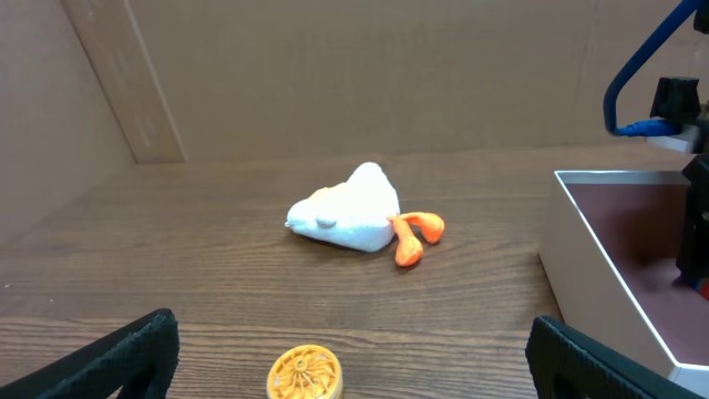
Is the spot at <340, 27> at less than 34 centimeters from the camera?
no
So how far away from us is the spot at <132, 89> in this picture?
about 0.613 meters
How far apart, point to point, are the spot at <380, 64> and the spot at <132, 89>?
about 0.428 meters
